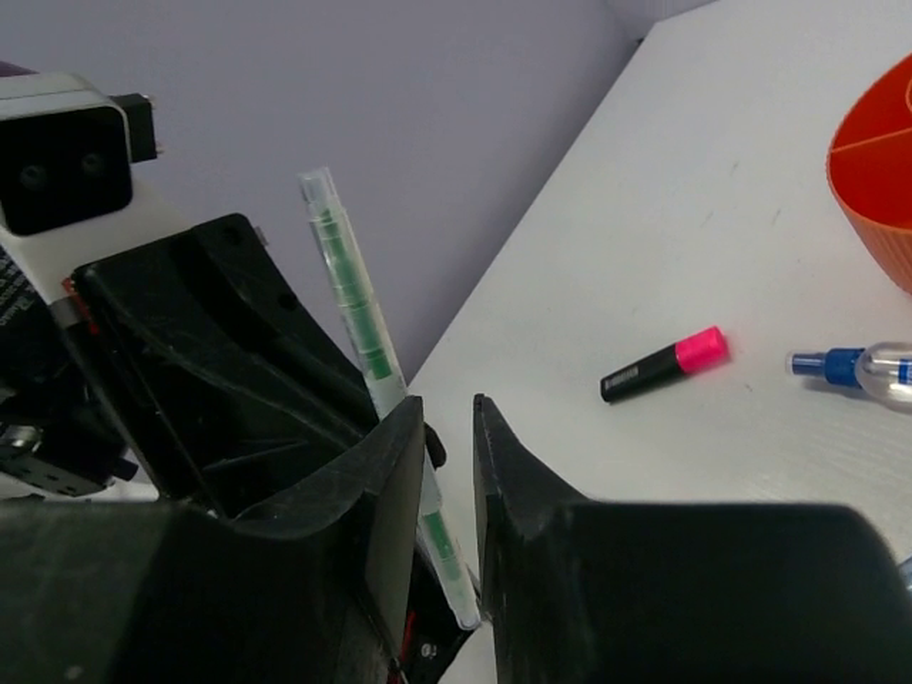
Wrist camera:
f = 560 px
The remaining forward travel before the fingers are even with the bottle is 10 centimetres.
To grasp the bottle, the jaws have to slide right.
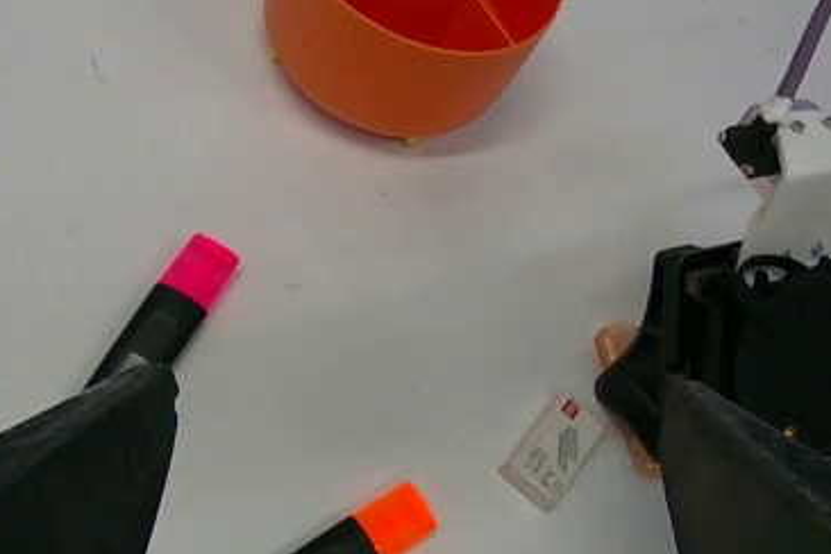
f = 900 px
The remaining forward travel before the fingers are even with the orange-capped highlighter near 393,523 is 9 centimetres.
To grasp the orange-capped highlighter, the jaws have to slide left.
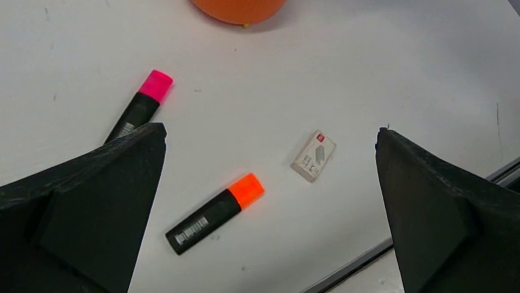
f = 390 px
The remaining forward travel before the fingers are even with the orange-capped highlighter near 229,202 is 8 centimetres.
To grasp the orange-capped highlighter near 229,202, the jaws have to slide left.
